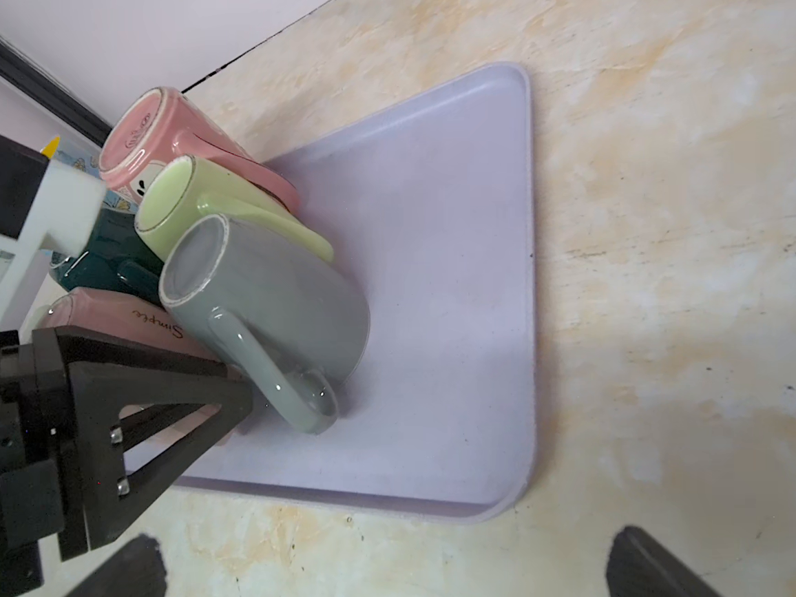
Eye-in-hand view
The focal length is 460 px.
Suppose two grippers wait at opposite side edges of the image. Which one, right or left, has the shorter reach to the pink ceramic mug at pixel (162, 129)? Left
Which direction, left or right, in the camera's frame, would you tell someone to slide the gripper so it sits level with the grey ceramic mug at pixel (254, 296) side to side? Left
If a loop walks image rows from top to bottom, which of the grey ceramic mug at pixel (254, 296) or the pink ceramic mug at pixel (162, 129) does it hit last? The grey ceramic mug
